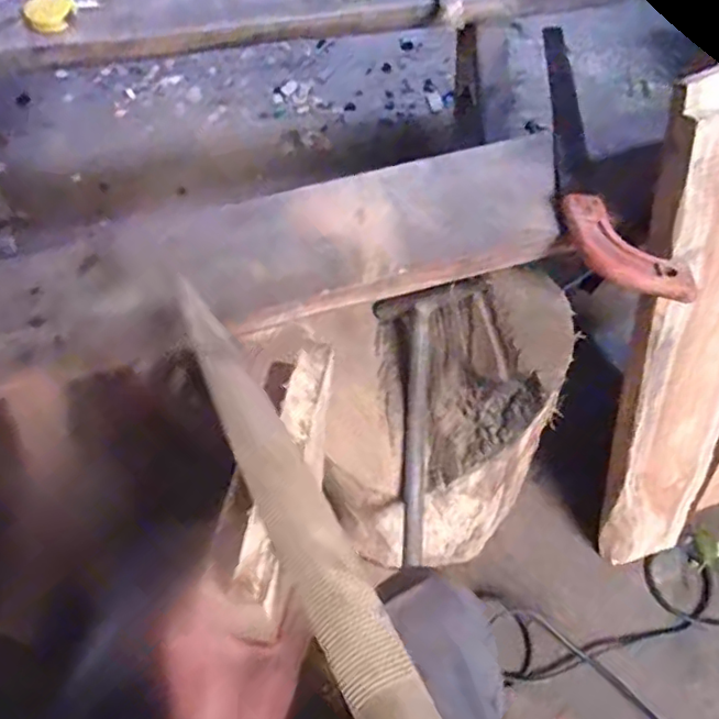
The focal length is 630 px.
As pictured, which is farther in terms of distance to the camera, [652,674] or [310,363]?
[652,674]

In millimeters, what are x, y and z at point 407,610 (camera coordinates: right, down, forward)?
(34, 181, 448)

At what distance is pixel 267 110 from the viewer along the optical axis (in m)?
1.479

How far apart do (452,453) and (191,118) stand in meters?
1.130

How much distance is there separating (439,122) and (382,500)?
3.428 ft

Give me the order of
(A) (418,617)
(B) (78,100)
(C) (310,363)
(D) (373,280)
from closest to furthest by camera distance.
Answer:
1. (C) (310,363)
2. (A) (418,617)
3. (D) (373,280)
4. (B) (78,100)

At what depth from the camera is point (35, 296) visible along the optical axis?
1.927 feet

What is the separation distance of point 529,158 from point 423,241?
0.556 feet

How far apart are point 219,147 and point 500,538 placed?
3.481 feet

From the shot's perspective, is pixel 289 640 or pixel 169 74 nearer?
pixel 289 640

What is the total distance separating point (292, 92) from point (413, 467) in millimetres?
1125

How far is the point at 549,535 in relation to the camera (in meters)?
0.968

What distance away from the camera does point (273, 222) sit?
2.117 ft

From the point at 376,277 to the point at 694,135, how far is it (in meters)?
0.285

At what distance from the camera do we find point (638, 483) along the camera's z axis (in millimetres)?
802

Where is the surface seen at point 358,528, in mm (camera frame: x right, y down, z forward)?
(-1, 236, 869)

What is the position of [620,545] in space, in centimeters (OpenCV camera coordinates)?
(36.8, 26.3, 88.9)

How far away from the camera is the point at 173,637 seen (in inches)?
13.57

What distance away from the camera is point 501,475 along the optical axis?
2.379ft

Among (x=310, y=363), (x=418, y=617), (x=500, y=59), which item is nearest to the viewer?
(x=310, y=363)

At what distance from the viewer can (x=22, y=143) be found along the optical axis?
1.529 metres

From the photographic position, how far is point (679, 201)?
56.0 cm
